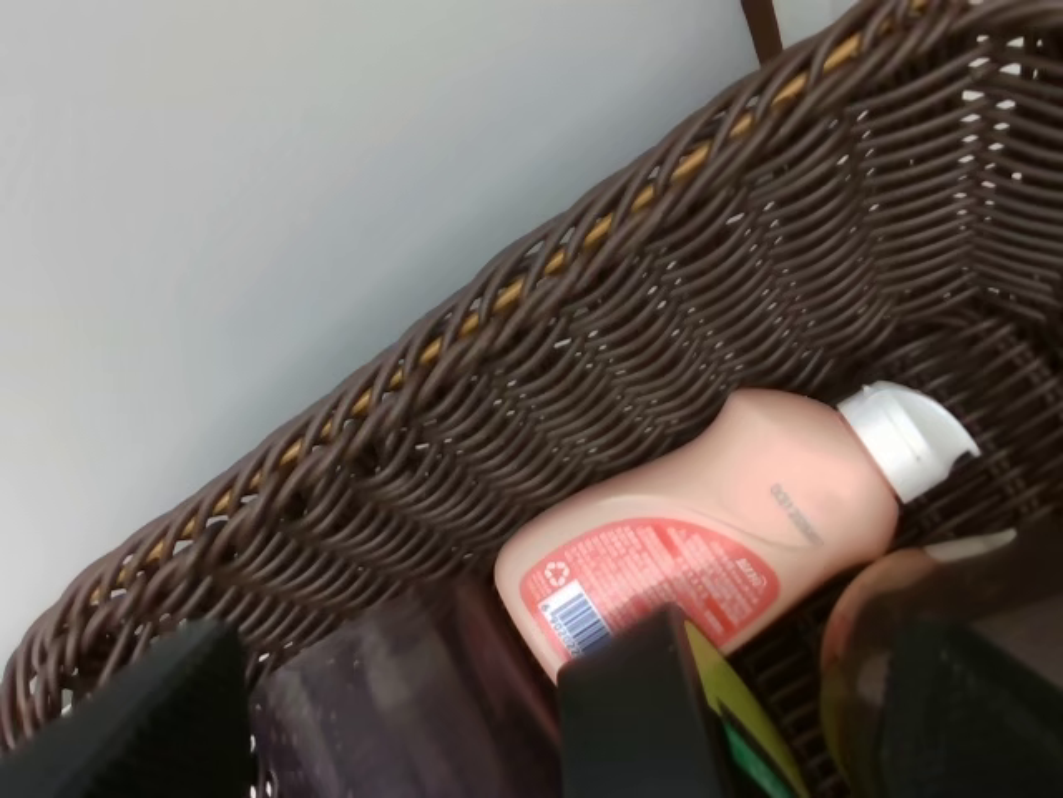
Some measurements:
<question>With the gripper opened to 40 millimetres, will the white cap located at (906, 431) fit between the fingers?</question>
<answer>Yes</answer>
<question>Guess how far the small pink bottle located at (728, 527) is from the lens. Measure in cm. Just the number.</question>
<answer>24.0</answer>
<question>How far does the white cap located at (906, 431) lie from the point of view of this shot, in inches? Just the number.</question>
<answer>9.2</answer>
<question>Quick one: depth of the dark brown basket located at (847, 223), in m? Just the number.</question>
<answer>0.231</answer>
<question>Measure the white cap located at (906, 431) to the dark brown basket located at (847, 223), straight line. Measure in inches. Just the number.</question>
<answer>2.0</answer>
